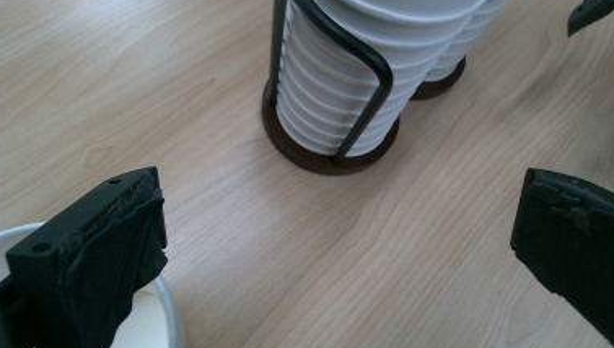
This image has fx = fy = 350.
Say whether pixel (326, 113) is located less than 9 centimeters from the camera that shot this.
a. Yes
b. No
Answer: b.
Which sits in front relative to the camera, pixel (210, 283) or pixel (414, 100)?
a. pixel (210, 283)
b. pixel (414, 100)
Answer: a.
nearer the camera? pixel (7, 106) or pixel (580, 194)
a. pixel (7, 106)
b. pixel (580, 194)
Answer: b.
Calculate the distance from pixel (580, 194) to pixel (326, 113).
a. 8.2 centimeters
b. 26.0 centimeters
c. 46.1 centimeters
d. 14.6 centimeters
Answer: d.
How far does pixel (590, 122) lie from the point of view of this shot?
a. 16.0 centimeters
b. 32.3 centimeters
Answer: b.
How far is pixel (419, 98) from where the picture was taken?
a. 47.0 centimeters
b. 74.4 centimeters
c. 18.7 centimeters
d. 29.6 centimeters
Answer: d.
